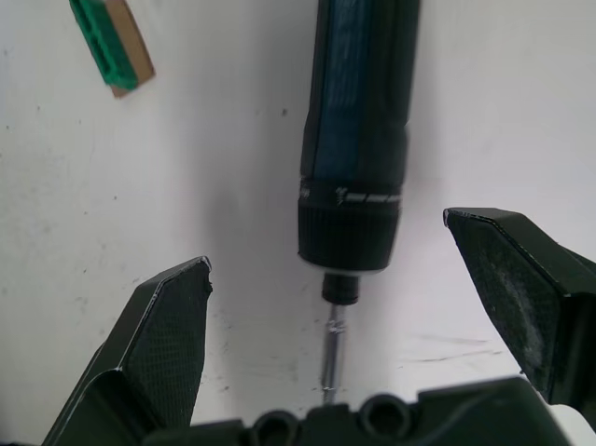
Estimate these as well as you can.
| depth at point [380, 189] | 11.6 cm |
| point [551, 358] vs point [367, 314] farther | point [367, 314] |
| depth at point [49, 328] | 20.1 cm |
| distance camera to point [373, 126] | 11.4 cm |
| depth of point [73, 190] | 18.8 cm |
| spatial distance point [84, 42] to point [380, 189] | 16.3 cm |
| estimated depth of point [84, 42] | 17.5 cm |
